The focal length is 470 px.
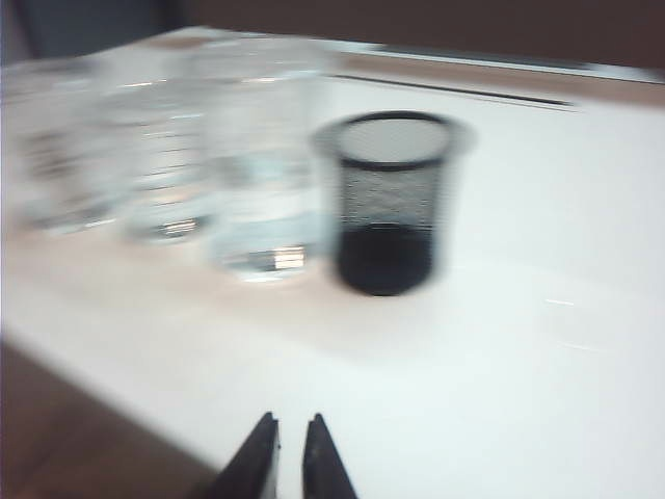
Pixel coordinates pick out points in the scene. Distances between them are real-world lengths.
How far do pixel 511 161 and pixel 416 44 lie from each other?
1.350 feet

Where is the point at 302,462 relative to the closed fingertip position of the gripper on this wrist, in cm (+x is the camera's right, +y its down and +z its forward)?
(-0.8, 6.4, 12.9)

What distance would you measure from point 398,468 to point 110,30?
11.066 feet

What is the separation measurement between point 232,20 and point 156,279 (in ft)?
2.555

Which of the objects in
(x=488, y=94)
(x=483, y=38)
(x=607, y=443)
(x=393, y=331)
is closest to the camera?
(x=607, y=443)

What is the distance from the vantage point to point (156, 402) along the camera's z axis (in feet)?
0.847

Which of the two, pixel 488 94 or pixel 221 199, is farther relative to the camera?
pixel 488 94

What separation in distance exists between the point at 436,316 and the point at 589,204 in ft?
0.648

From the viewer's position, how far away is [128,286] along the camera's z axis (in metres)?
0.341

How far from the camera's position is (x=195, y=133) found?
33.6cm

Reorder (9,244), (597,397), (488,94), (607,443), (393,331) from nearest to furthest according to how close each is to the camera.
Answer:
(607,443), (597,397), (393,331), (9,244), (488,94)

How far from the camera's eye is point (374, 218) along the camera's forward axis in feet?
0.951

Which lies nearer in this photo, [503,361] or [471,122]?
[503,361]

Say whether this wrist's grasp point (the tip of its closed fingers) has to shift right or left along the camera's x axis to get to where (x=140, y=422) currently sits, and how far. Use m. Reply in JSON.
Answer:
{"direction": "left", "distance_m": 0.095}

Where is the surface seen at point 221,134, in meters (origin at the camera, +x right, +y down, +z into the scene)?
(-0.068, -0.066, 0.275)

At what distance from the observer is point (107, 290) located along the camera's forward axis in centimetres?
33.7

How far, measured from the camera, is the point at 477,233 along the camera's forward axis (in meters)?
0.374

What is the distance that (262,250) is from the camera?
1.060 feet

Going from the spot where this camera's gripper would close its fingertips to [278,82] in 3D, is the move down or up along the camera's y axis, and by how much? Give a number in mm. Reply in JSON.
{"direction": "up", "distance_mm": 126}

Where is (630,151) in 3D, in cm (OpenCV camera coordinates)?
(29.5, -9.8, 47.9)

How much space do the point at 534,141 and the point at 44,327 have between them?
0.479 m

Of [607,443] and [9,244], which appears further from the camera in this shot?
[9,244]

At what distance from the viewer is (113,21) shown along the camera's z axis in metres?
2.914

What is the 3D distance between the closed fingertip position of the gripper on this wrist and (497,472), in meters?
0.160

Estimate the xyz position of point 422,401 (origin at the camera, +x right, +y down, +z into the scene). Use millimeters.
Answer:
(44, 81, 249)

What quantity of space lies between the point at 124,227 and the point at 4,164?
0.746ft

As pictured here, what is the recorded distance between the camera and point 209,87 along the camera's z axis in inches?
10.10
